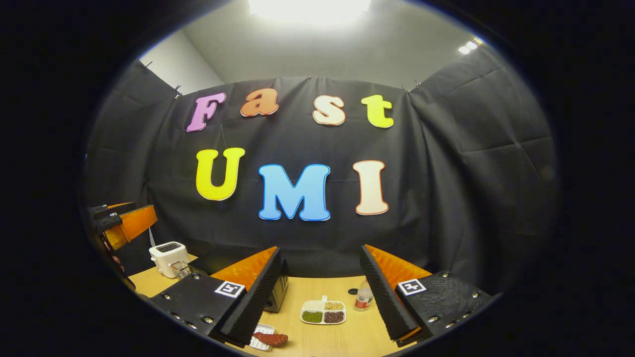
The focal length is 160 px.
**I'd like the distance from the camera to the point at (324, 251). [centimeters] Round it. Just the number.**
66

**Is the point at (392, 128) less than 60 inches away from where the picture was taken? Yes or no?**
yes

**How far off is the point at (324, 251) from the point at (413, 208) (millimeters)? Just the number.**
497

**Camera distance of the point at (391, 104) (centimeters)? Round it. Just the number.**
78

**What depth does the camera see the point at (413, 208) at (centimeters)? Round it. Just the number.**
69

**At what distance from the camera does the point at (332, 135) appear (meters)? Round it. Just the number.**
0.73

